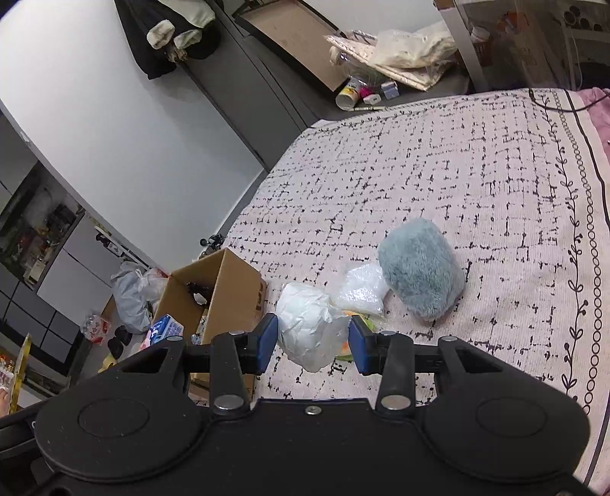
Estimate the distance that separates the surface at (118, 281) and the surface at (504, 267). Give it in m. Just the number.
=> 1.77
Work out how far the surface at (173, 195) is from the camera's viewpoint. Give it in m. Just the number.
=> 1.38
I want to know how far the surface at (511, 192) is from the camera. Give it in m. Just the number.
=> 0.28
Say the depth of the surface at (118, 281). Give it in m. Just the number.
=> 1.39
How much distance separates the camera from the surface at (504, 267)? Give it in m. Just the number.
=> 0.23
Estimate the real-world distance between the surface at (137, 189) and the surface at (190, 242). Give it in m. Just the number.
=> 0.42
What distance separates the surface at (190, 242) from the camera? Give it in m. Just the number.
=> 1.48
